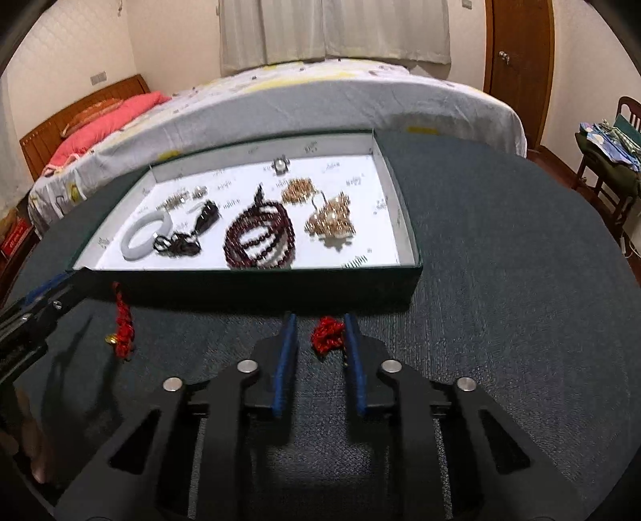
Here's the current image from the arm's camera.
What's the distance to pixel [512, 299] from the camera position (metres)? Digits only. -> 0.134
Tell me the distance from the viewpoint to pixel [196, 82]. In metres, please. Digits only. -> 1.437
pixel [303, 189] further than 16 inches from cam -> no
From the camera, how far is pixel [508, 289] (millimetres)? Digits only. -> 140
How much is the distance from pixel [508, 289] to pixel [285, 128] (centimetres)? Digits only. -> 45.6
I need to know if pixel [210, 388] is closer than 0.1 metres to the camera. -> yes
